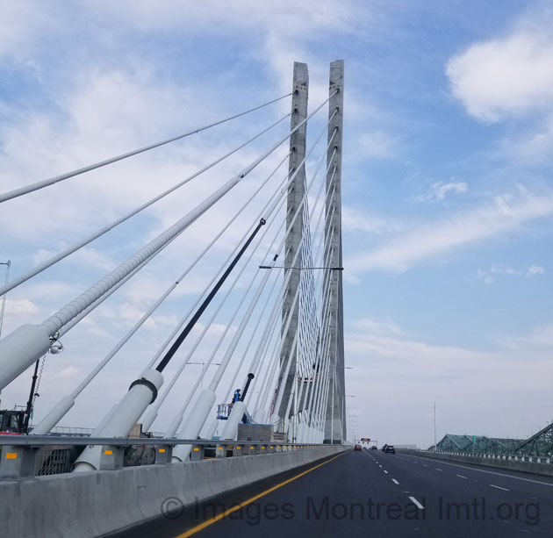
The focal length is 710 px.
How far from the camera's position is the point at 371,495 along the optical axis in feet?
51.2

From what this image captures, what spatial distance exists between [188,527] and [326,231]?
1503 inches

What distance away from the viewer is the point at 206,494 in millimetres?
13477

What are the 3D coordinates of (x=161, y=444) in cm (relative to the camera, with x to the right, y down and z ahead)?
(-177, 269, 1093)

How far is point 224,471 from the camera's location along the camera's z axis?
50.4ft

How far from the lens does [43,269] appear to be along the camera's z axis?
30.6 ft

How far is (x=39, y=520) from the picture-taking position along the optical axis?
6812mm

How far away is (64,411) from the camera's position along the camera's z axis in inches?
420

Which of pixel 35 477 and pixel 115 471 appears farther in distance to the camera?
pixel 115 471

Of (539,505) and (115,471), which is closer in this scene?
(115,471)

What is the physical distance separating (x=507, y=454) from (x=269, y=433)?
31.2 metres

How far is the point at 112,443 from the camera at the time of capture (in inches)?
339

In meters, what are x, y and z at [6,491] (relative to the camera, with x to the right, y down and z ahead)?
(-2.39, 1.96, 6.32)

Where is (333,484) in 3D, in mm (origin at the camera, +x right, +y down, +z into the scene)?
(1494, 5609, 18562)

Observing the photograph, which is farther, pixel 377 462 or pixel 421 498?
pixel 377 462

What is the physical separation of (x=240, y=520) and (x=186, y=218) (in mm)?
5846

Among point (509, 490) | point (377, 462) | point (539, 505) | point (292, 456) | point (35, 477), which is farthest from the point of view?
point (377, 462)

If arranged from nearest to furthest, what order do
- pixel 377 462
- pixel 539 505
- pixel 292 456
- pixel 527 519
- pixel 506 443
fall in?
pixel 527 519 → pixel 539 505 → pixel 292 456 → pixel 377 462 → pixel 506 443

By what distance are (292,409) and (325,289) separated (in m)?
19.3

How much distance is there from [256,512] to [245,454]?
30.0ft

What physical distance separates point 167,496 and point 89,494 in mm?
3182

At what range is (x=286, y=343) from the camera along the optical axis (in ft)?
118

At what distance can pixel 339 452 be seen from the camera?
75062 millimetres
